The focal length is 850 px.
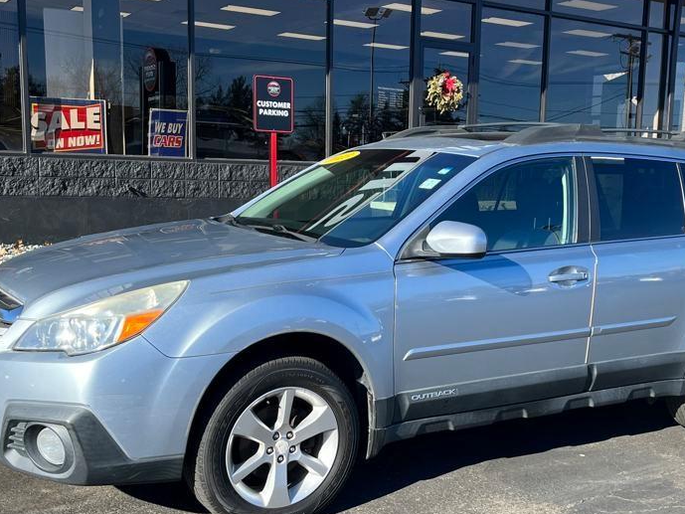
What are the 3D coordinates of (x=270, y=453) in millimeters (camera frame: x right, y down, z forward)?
(-309, 853, 3679)

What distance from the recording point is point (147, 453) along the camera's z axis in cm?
344

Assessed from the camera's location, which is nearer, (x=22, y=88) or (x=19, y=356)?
(x=19, y=356)

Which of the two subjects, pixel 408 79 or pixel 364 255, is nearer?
pixel 364 255

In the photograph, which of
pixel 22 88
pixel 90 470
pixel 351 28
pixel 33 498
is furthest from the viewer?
pixel 351 28

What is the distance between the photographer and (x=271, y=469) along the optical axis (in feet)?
12.1

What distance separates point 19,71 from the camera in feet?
35.1

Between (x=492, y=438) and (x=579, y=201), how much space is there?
1514 millimetres

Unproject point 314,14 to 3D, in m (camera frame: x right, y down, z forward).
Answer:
(-0.39, -3.49, 12.51)

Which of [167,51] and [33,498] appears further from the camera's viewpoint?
[167,51]

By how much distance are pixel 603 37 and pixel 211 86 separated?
723cm

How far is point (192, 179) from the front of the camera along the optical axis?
11.6m

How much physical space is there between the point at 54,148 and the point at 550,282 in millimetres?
8193

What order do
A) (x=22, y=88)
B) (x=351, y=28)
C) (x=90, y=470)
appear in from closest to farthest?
(x=90, y=470) → (x=22, y=88) → (x=351, y=28)

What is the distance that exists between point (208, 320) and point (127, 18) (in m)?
8.84

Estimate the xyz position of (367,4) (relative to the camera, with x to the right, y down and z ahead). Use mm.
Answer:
(382, -3777, 12952)

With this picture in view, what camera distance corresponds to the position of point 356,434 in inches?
152

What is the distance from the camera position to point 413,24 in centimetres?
1313

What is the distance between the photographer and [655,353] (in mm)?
4785

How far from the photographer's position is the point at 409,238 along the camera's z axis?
13.3 feet

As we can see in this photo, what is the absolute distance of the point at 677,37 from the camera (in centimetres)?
1513

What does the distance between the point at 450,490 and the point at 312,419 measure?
93 cm

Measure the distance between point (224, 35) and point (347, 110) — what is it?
2147 mm
